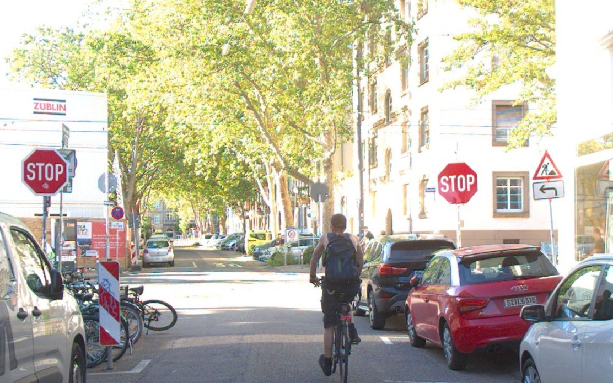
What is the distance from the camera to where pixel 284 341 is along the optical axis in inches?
528

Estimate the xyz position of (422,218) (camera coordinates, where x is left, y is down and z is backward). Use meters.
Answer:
(-5.79, 1.30, -44.45)

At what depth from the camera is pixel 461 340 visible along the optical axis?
10.7 m

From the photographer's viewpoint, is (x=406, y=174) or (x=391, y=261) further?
(x=406, y=174)

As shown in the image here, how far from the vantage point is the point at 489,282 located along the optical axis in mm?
10746

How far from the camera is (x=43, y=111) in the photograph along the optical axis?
150 feet

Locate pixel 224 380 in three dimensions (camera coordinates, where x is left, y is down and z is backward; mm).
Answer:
(890, 1950, -9548)

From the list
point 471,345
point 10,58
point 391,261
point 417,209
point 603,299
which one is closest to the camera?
point 603,299

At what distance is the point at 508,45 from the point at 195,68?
29.7 metres

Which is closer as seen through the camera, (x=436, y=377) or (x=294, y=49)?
(x=436, y=377)

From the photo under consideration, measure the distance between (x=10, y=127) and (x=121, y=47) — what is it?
6.86 meters

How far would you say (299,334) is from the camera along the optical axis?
14.5 meters

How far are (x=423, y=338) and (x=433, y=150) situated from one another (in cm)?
3004

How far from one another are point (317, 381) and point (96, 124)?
39.3 metres

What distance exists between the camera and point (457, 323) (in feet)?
35.3

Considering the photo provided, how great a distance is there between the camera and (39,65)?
248ft

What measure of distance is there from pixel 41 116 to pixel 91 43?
4.53 metres

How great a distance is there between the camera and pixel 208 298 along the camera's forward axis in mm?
23470

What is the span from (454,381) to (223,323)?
7412 millimetres

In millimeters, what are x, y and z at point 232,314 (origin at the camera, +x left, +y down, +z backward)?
(1536, 2434, -18342)

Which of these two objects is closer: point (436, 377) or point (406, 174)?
point (436, 377)

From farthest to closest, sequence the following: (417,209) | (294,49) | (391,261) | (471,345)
(417,209), (294,49), (391,261), (471,345)

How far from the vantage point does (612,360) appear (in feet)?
19.3
